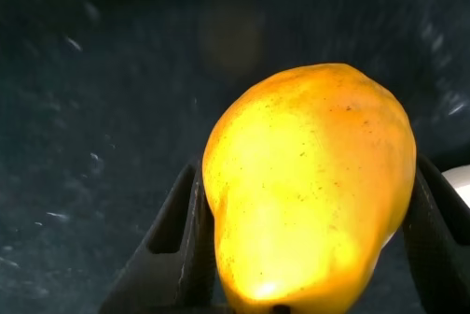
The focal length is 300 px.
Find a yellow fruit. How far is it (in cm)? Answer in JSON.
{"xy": [308, 169], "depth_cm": 7.3}
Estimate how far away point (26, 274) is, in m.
0.173
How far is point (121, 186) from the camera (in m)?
0.155
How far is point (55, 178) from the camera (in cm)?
15.1
